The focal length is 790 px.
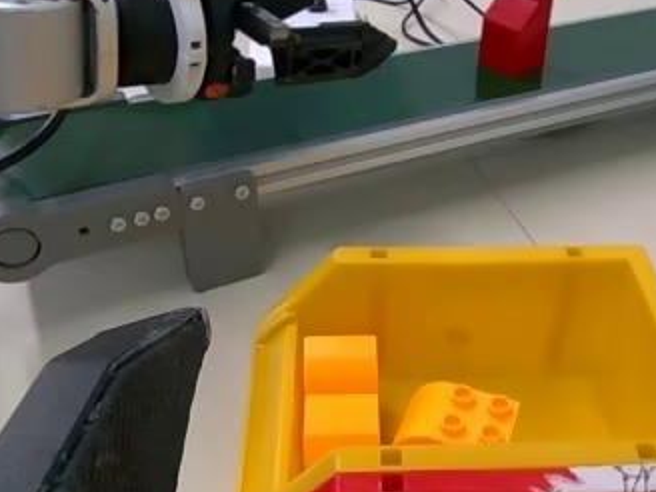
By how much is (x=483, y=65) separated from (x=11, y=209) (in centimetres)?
30.3

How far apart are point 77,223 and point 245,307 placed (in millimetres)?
100

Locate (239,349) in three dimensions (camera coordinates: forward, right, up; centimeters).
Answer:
(40.9, -4.4, -5.3)

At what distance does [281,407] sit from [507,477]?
0.345ft

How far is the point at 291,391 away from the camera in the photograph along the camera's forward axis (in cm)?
32.3

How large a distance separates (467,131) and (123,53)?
0.673ft

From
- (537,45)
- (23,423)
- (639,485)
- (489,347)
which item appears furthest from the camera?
(537,45)

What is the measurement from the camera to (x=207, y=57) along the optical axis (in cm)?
38.1

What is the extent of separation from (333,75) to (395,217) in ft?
0.387

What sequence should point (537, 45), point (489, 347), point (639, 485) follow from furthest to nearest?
point (537, 45)
point (489, 347)
point (639, 485)

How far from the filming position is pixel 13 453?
0.220ft

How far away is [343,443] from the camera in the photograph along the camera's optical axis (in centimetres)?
31.4

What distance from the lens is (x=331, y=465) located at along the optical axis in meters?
0.250

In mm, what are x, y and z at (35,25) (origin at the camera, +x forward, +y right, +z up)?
(316, -112, 86)

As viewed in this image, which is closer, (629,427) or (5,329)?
(629,427)

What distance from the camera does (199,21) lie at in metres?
0.363

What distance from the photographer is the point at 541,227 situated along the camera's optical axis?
19.67 inches

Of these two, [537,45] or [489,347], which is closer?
[489,347]

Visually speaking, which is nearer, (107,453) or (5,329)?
(107,453)

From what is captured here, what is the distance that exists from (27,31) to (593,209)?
35.9cm

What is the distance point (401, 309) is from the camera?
0.356 metres

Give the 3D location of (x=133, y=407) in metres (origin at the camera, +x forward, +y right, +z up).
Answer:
(0.079, -0.019, -0.016)

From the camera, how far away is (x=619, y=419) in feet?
1.114
